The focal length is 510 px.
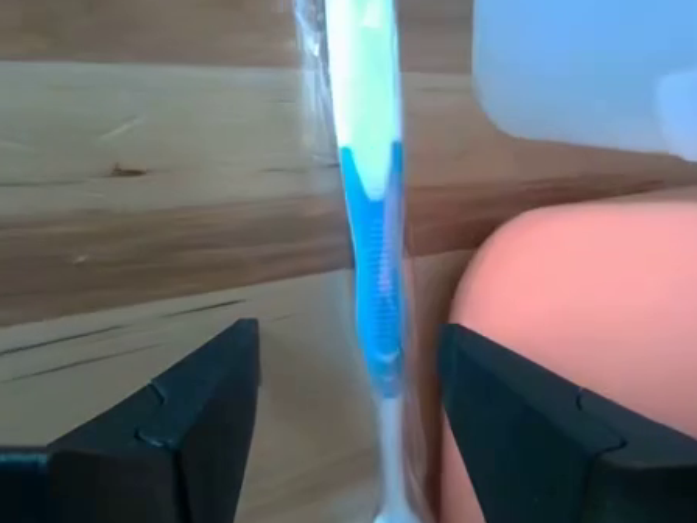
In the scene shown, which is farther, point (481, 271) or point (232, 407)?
point (481, 271)

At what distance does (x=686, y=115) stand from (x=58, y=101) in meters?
0.102

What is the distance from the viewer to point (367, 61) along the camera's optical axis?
103 millimetres

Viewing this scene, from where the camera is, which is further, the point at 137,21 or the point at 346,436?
the point at 346,436

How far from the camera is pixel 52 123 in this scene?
7.9cm

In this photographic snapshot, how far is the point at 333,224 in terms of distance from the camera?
112mm

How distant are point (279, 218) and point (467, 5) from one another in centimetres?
6.7

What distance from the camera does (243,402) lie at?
8.7cm

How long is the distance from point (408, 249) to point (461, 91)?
4.0 cm

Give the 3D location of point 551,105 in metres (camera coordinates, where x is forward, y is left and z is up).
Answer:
(0.113, -0.043, 0.034)

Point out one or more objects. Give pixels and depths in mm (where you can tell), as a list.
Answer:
- wooden table (31, 178): 79 mm
- wrapped blue-and-white toothbrush (369, 209): 108 mm
- orange bin (621, 333)

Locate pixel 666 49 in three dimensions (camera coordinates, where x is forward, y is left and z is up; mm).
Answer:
(84, -50, 33)

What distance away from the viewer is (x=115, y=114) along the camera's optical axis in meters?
0.083

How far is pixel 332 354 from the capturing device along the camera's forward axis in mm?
120

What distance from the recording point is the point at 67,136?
80 millimetres

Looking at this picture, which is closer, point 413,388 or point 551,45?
point 551,45

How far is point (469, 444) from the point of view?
0.088 metres

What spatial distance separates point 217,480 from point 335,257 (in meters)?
0.056
